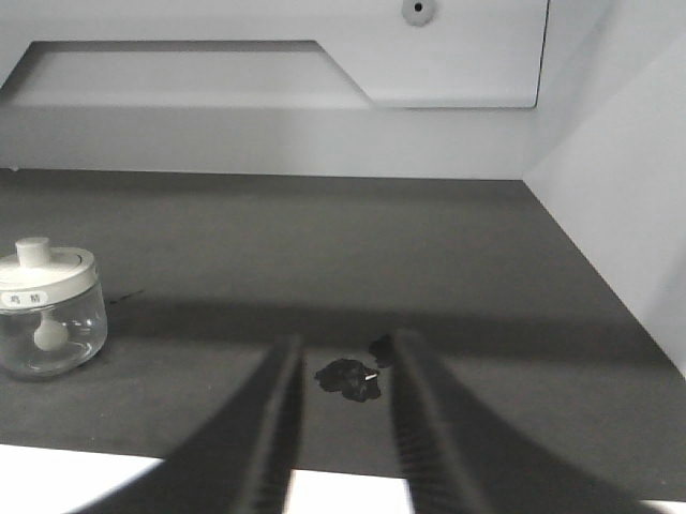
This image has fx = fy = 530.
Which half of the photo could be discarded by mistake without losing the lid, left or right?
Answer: Right.
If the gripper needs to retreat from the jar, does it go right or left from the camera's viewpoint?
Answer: Right.
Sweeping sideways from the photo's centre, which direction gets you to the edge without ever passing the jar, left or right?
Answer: Right.
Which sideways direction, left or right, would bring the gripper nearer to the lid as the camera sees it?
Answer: Left.
